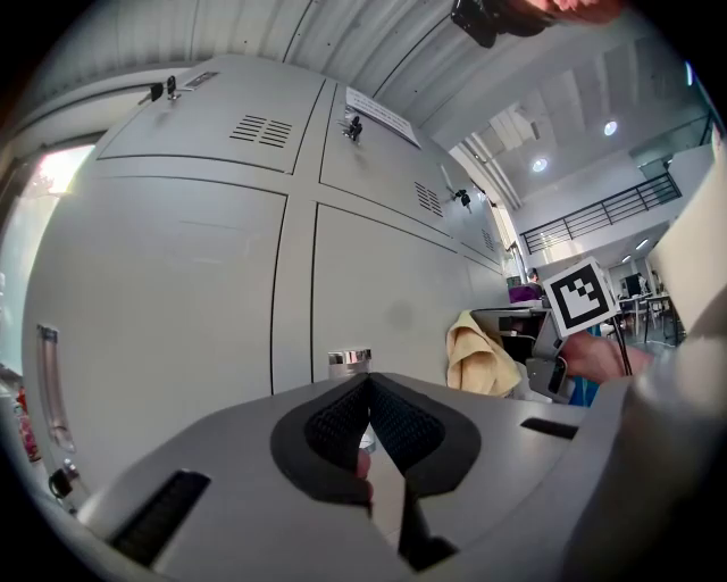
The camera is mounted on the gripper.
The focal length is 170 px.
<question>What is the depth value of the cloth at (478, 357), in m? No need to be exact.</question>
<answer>0.20 m</answer>
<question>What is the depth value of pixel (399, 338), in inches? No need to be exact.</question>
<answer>7 in</answer>
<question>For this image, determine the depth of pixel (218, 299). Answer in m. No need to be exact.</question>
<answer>0.10 m</answer>
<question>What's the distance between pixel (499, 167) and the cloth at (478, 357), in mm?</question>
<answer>6249 mm</answer>
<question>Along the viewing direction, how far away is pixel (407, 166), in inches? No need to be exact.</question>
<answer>11 in</answer>
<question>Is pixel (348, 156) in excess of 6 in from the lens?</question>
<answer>yes</answer>
